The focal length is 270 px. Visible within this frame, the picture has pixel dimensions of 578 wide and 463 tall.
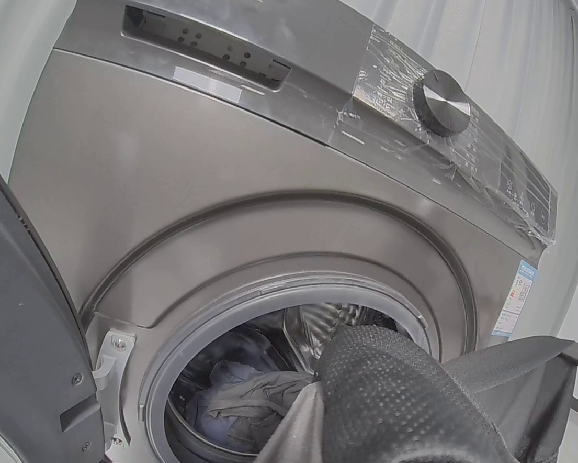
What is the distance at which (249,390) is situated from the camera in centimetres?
39.8

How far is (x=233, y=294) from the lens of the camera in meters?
0.207

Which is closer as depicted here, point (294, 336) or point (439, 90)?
point (439, 90)

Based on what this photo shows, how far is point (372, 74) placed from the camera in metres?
0.188

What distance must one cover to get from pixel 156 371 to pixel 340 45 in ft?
0.961

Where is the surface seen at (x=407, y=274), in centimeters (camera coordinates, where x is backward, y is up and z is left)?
(-24.7, -4.2, -11.5)

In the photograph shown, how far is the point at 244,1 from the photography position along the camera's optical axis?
15.8cm

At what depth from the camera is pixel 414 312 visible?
0.834 feet

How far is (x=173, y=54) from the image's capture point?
0.160m

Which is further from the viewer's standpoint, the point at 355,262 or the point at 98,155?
the point at 355,262

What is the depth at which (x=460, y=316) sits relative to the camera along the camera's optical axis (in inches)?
10.81

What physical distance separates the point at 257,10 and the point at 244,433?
502mm

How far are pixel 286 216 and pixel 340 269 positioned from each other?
0.068 metres

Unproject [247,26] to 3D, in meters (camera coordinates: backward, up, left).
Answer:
(-0.159, 0.137, 0.032)

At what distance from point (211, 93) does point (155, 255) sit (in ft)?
0.388

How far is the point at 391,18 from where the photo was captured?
28.51 inches

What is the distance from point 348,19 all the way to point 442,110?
0.354 ft

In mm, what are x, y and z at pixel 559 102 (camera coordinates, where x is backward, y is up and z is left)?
(-1049, 810, -1581)

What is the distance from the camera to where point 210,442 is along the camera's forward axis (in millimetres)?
308

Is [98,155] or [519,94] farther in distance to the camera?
[519,94]

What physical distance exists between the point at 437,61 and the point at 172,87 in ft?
3.289

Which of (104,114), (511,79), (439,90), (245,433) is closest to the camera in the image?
(104,114)

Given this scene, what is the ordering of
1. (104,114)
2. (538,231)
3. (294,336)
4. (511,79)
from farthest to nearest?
(511,79)
(294,336)
(538,231)
(104,114)
